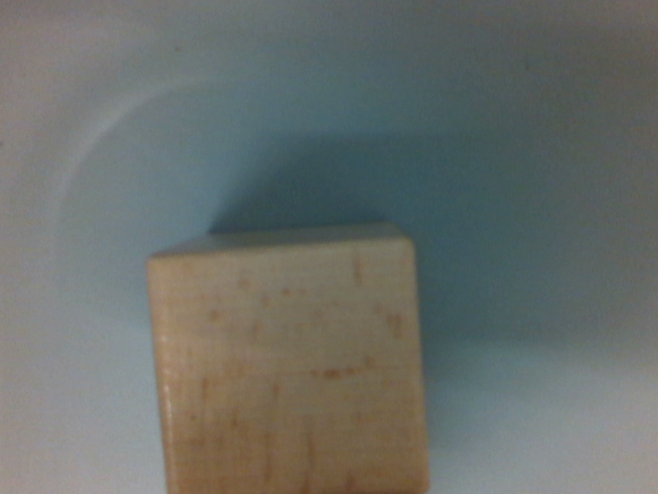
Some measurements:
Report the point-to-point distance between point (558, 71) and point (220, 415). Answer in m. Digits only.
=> 0.101
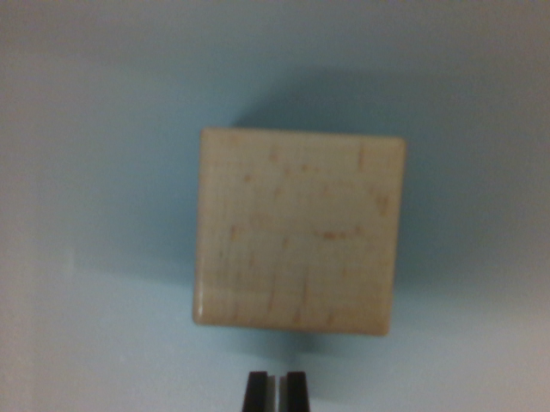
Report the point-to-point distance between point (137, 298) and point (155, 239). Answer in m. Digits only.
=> 0.019
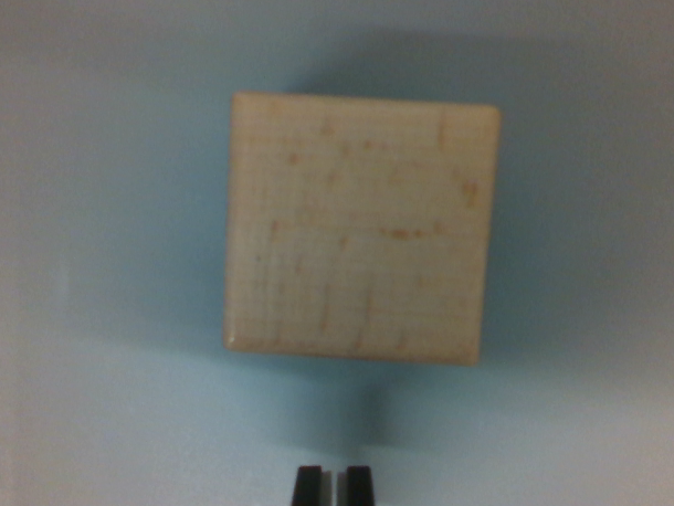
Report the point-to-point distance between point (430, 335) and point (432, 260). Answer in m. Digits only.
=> 0.013
